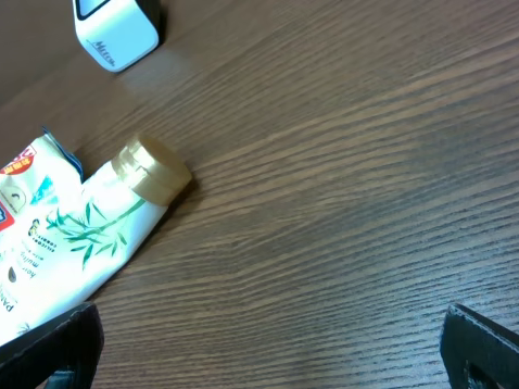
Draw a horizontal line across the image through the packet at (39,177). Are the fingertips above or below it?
below
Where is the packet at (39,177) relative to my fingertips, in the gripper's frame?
left 21.5 cm, down 5.0 cm, forward 22.9 cm
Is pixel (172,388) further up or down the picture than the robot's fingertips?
down
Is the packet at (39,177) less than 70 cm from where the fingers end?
yes
